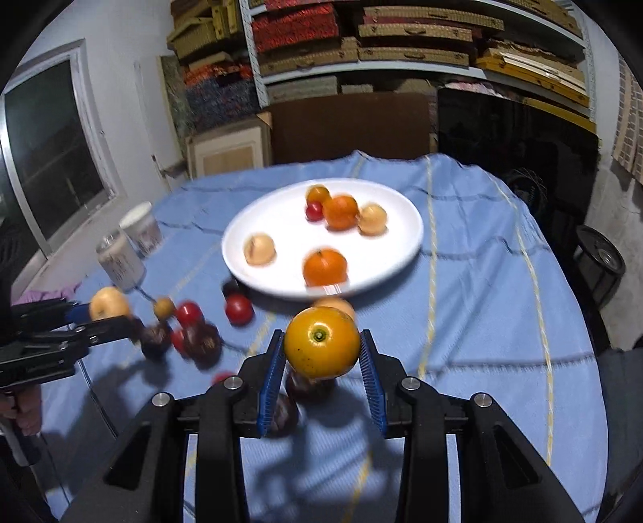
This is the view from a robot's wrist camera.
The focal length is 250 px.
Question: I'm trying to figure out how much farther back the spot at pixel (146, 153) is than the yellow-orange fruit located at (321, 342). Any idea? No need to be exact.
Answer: From the camera, the spot at pixel (146, 153) is more distant than the yellow-orange fruit located at (321, 342) by 39 inches.

